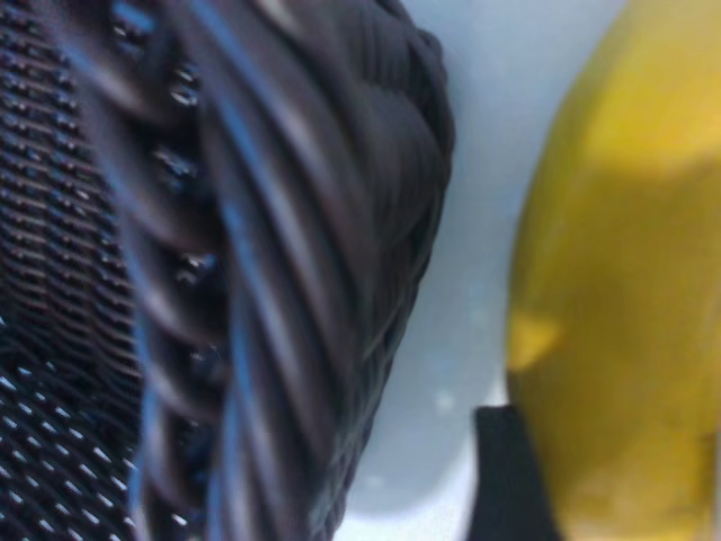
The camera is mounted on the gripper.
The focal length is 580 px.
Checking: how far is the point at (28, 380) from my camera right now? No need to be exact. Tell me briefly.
22 cm.
